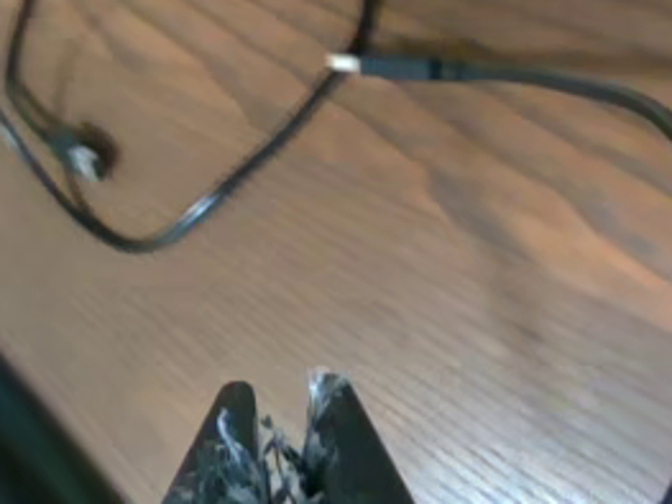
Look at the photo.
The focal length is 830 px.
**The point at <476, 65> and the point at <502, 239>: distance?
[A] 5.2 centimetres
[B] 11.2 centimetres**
A

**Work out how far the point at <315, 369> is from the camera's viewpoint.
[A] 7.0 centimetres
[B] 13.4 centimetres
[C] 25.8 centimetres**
C

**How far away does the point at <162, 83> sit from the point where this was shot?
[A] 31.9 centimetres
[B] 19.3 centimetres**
A

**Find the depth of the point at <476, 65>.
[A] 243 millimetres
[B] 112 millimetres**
A

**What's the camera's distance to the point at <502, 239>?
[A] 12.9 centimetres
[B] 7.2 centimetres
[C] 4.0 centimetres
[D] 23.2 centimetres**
D

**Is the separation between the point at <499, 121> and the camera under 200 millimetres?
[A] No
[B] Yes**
A

